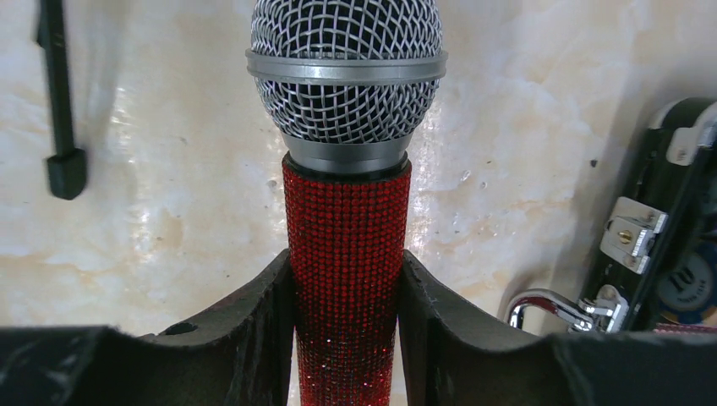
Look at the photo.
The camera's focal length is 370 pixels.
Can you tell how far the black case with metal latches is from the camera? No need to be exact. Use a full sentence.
The black case with metal latches sits 6 inches from the camera.

